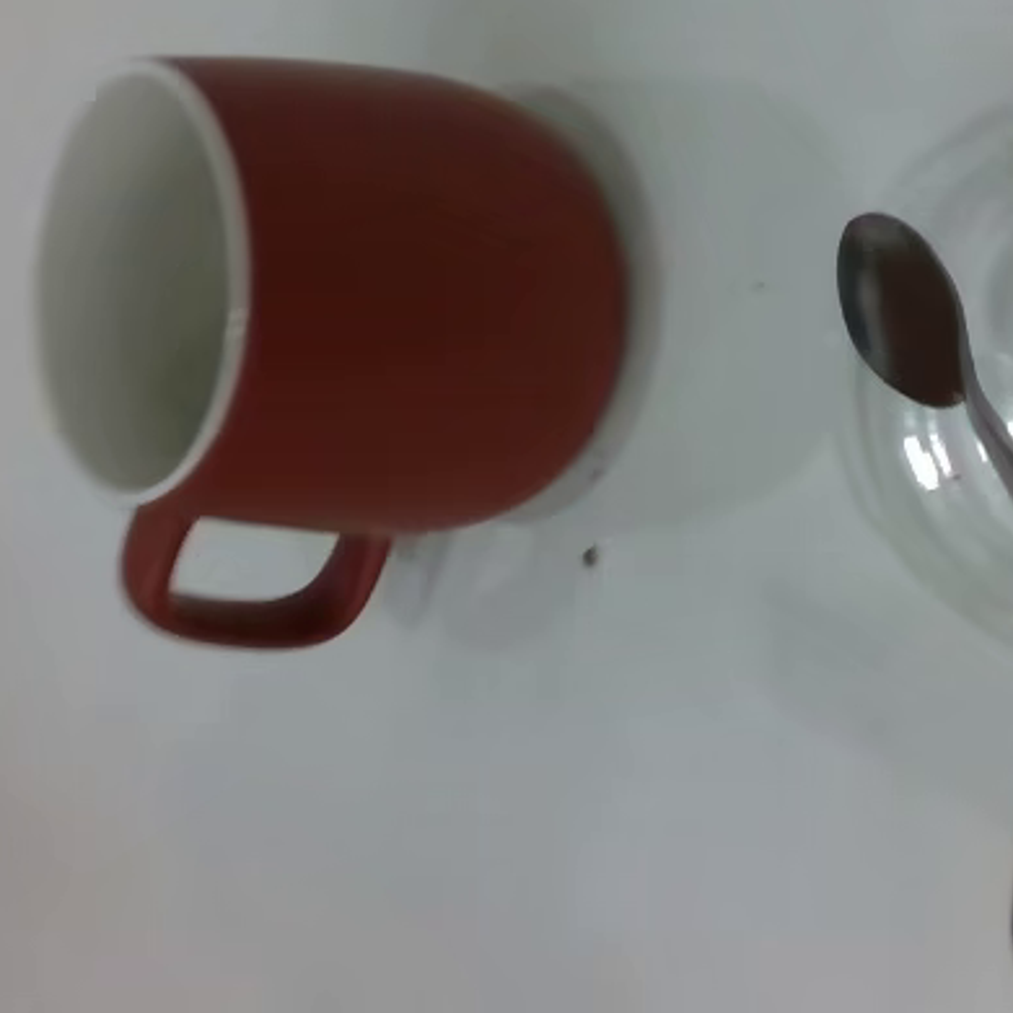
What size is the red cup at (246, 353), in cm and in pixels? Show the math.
Real size ≈ 11.2 cm
Endpoints: (42, 353), (620, 353)
Size in the image = 620 - 42 = 578 px
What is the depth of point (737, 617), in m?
0.295
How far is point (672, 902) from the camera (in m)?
0.306
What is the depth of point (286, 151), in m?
0.264
